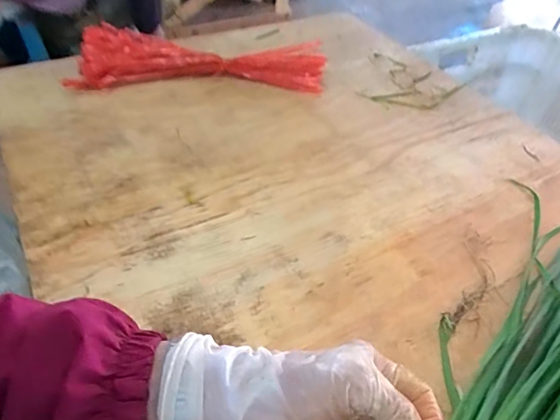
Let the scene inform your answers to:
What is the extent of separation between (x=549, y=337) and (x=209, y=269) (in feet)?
0.892

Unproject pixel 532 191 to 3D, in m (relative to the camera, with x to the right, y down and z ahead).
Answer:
(0.277, -0.021, 0.516)

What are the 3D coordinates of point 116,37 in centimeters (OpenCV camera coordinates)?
(-23.0, -24.3, 66.5)

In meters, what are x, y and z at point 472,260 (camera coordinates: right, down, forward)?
(0.178, 0.047, 0.437)

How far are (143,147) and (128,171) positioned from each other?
0.044 metres

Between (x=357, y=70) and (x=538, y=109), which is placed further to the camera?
(x=538, y=109)

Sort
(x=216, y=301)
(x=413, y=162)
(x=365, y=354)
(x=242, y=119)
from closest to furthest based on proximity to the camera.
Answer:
(x=365, y=354) < (x=216, y=301) < (x=413, y=162) < (x=242, y=119)

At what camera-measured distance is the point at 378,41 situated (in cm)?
75.1

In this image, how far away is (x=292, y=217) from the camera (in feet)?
1.556

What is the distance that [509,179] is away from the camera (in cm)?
53.3

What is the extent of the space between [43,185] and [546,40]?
102.8 centimetres

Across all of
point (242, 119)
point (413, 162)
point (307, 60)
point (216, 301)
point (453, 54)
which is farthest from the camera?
point (453, 54)

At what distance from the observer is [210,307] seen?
0.388m

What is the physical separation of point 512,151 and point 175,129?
0.412 metres

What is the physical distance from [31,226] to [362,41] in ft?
1.827

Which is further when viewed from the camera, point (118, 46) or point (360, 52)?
point (360, 52)

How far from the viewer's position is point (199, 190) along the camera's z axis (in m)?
0.499

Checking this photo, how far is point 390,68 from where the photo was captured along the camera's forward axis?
28.57 inches

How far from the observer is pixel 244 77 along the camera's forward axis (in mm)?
692

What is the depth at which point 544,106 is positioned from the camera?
1.065m

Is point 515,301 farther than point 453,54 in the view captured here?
No

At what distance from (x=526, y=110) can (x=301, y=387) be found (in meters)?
1.056

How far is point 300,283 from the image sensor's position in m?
0.413
